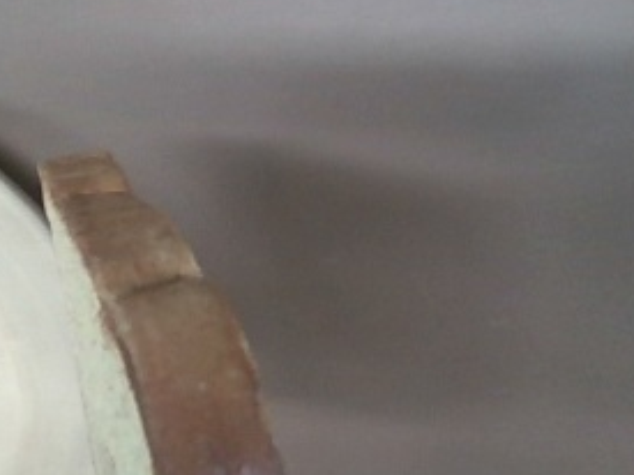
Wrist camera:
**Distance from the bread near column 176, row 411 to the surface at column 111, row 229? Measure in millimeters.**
44 mm

